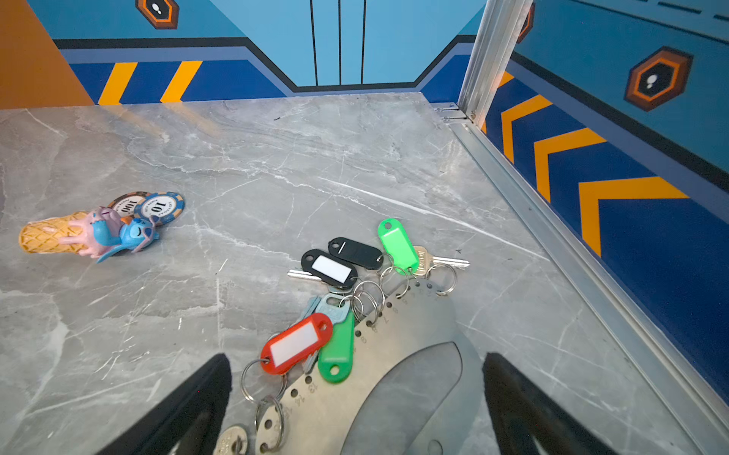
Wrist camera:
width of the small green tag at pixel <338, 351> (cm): 1.9
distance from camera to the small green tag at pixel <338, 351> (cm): 16.5
